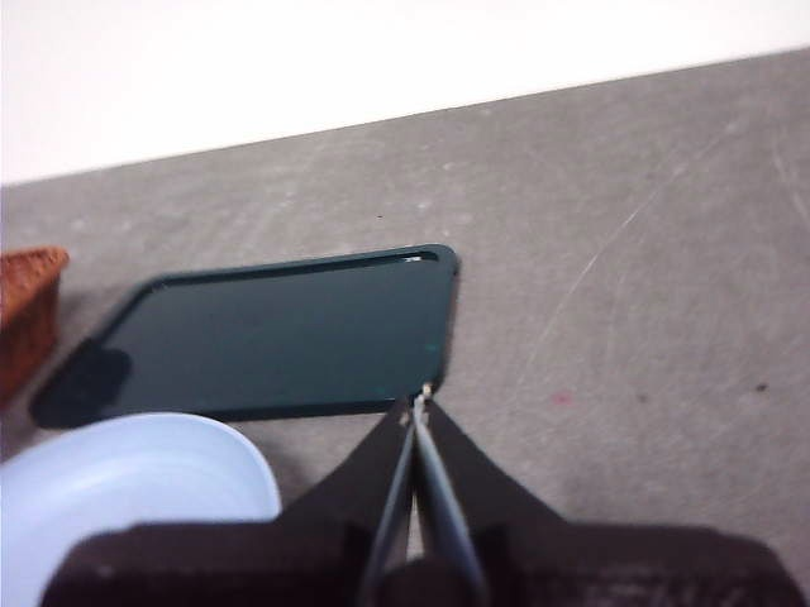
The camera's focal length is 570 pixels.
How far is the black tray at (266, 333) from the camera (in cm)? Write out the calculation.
Physical span ≈ 27.1 cm
Edge pixels: (58, 368), (451, 323)
Apparent span = √((451 - 58)² + (368 - 323)²) = 396 px
Distance = focal length × physical span / apparent span = 570 × 27.1 / 396 = 39.0 cm
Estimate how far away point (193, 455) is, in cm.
29.2
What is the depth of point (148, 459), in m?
0.302
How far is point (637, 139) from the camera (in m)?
0.525
